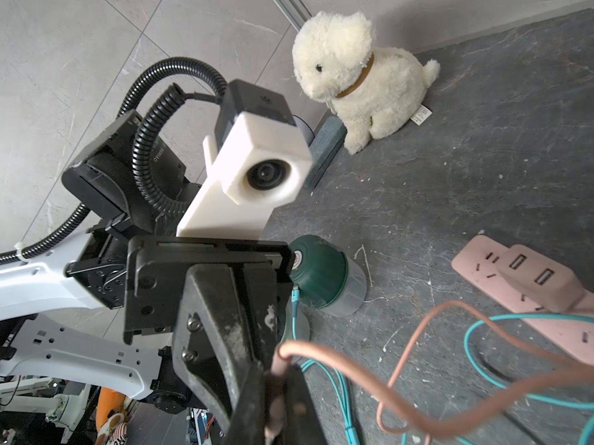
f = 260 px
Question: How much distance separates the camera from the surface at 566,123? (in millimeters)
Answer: 310 millimeters

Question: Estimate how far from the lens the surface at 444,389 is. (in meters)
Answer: 0.275 meters

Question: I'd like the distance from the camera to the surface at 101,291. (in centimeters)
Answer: 20.6 centimeters

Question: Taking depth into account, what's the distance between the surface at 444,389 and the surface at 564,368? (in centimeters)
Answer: 9.5 centimeters

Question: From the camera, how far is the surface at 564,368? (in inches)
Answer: 9.0 inches

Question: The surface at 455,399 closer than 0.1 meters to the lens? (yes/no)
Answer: no

